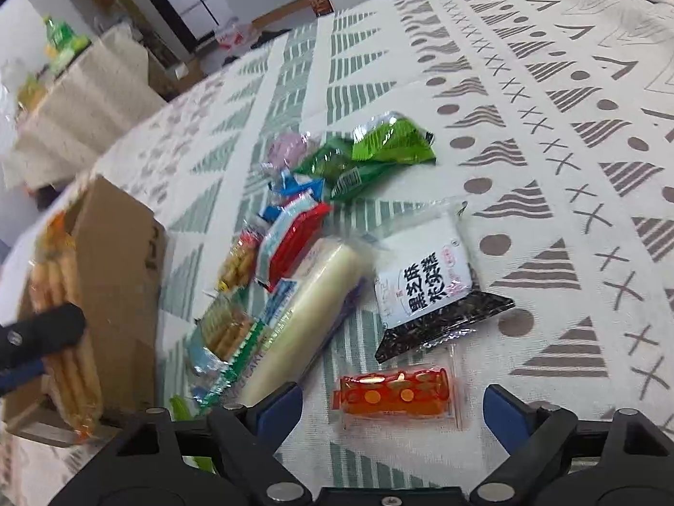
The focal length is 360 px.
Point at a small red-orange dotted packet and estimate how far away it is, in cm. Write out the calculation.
Position in the image: (398, 394)
Edge pixels: (390, 370), (392, 416)
Size in the image = sqrt((392 - 390)**2 + (416 - 370)**2) = 46 px
Real size ~ 1.8 cm
Depth = focal length * real size / size in the image = 360 * 1.8 / 46 = 14.1 cm
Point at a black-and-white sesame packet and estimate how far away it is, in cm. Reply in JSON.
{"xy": [430, 279], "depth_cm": 15.5}
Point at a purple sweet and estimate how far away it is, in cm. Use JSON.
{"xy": [288, 149], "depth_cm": 24.7}
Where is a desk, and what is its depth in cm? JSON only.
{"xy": [622, 178], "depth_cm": 17.1}
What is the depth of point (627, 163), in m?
0.173
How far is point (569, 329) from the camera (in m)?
0.152
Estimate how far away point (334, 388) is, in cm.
17.8
